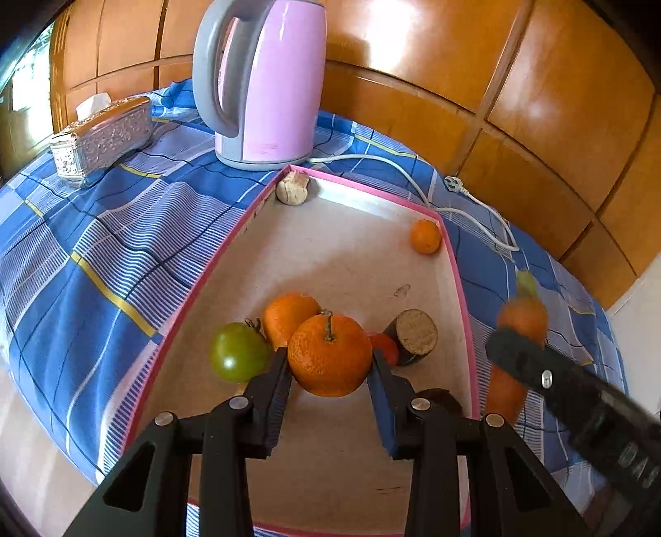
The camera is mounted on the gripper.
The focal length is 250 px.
1. Depth to the spot at column 487, row 246, please. [inches]
12.3
2. Let me know the depth of the spot at column 397, row 356. [inches]
6.1
3. For the log: distance between the spot at column 439, row 239 and the spot at column 272, row 421? [inches]
9.3
4. nearer the camera? the spot at column 381, row 197 or the spot at column 165, row 303
spot at column 165, row 303
5. Looking at this photo, is the spot at column 439, row 239 farther from the camera than the spot at column 272, row 421? (yes/no)
yes
